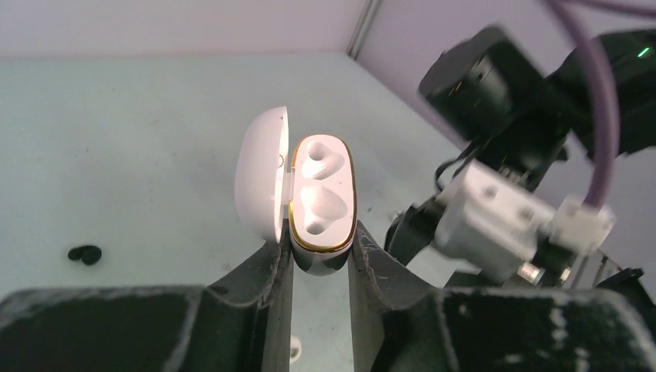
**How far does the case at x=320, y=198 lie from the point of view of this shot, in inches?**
About 5in.

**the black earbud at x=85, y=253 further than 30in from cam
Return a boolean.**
False

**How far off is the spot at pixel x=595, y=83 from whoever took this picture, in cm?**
About 14cm.

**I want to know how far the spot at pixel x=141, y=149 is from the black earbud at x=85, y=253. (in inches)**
About 7in.

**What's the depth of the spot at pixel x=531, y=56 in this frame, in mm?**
About 661mm.

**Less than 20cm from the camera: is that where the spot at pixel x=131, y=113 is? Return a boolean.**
False

